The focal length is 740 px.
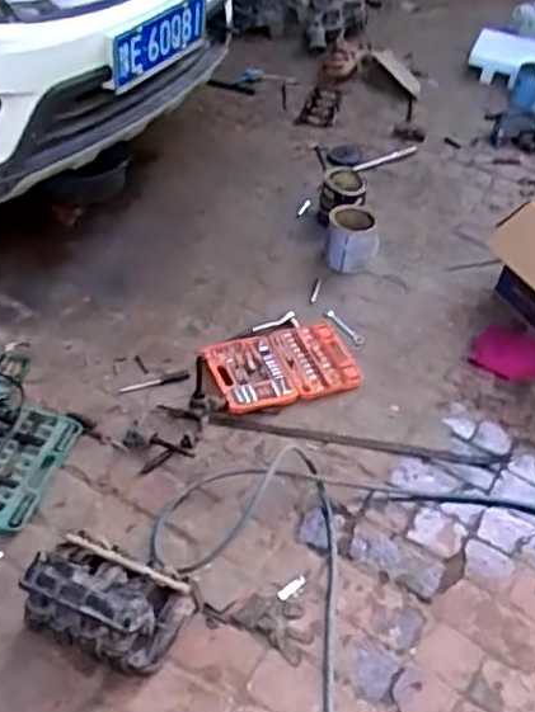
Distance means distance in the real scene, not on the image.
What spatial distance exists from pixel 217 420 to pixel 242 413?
63 millimetres

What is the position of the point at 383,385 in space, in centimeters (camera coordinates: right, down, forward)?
(30.9, 7.9, 196.0)

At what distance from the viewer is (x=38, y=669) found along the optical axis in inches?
55.65

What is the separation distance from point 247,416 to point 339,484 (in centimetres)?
28.7

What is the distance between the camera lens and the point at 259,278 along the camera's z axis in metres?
2.20

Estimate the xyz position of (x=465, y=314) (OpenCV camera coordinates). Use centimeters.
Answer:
(59.0, -12.4, 218.2)

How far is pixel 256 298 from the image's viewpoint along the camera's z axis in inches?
85.40

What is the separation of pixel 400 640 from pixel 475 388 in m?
0.75

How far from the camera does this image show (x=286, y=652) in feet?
4.77

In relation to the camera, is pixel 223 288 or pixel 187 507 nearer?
pixel 187 507

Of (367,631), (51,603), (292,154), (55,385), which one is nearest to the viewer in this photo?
(51,603)

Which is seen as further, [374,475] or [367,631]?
[374,475]

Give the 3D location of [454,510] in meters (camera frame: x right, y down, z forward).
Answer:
(0.437, 0.363, 1.709)

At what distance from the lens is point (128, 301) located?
213.7 centimetres

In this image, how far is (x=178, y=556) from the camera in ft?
5.23

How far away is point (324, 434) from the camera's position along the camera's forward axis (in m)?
1.82

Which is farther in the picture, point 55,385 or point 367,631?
point 55,385

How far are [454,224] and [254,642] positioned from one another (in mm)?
1574

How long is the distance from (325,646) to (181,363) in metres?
0.83

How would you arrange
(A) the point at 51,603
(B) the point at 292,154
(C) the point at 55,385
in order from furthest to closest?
(B) the point at 292,154 → (C) the point at 55,385 → (A) the point at 51,603

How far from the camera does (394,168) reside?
106.74 inches

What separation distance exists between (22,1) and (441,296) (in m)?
1.35

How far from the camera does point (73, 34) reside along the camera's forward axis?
69.01 inches
